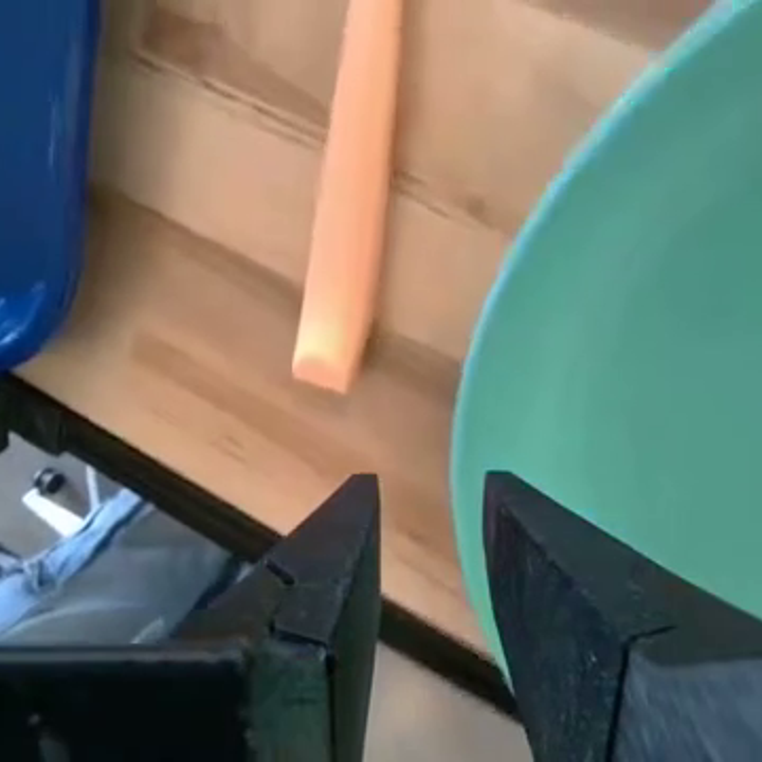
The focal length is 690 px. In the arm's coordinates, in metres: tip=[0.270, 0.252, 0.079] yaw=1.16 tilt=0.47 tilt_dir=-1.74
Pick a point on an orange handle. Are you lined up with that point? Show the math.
Orange handle: pixel (356, 157)
Going straight down, the gripper lands at: (538, 355)
Error right in the image: about -0.054 m
Error up in the image: about 0.039 m
Image right, in the arm's axes = (cos(yaw), sin(yaw)) = (cos(1.16), sin(1.16)) = (0.399, 0.917)
Image up, in the arm's axes = (-sin(yaw), cos(yaw)) = (-0.917, 0.399)
Move = error right * image right + error up * image up = -0.054 * (0.399, 0.917) + 0.039 * (-0.917, 0.399) = (-0.057, -0.034) m
Target = tip + move = (0.270, 0.252) + (-0.057, -0.034) = (0.213, 0.218) m
Distance to move = sqrt((-0.057)^2 + (-0.034)^2) = 0.066 m
Lined up (within 0.02 m)? 0.066 >= 0.02, so no
